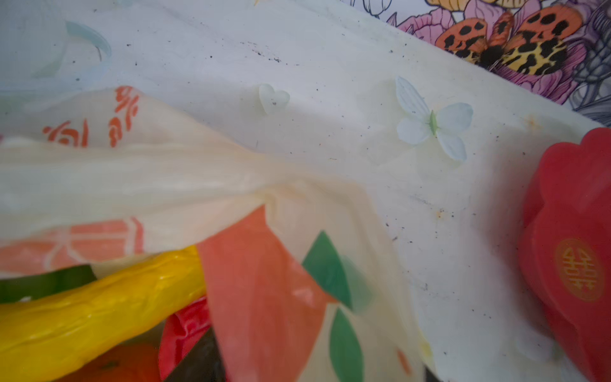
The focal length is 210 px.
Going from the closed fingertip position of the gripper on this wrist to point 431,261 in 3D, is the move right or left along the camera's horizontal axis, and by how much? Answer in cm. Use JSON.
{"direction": "right", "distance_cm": 13.0}

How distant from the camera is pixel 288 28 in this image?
0.256 m

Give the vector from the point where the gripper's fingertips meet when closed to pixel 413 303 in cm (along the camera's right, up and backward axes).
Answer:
(10.5, -3.6, -10.1)

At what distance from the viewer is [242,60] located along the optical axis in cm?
23.4

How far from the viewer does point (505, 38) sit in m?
0.268

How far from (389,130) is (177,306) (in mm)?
244

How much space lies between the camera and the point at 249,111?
0.219 meters

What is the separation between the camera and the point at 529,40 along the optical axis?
0.864 feet

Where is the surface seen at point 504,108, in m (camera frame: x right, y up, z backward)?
(0.264, 0.114, -0.276)

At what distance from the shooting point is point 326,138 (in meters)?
0.225

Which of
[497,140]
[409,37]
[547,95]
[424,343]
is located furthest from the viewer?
[547,95]

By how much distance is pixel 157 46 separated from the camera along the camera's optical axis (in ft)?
0.729

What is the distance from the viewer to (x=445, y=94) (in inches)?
10.49

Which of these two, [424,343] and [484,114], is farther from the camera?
[484,114]

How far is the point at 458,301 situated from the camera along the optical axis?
20.2cm

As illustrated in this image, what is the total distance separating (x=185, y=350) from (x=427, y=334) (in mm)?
194

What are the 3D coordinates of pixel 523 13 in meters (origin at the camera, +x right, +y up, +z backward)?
(0.254, 0.201, -0.244)

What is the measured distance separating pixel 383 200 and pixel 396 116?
100 millimetres

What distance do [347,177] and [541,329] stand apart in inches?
9.21

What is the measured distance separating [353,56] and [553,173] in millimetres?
224

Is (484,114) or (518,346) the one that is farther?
(484,114)

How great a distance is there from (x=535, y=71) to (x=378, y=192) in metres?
0.293

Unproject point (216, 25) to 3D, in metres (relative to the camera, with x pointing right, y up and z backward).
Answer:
(-0.093, 0.186, -0.241)

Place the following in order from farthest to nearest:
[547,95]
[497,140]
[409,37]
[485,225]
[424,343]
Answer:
1. [547,95]
2. [409,37]
3. [497,140]
4. [485,225]
5. [424,343]

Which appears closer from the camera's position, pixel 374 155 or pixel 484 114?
pixel 374 155

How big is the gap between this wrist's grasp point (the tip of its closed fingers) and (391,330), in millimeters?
122

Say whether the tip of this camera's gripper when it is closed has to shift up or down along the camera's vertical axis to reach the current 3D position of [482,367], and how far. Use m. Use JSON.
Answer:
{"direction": "down", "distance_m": 0.088}
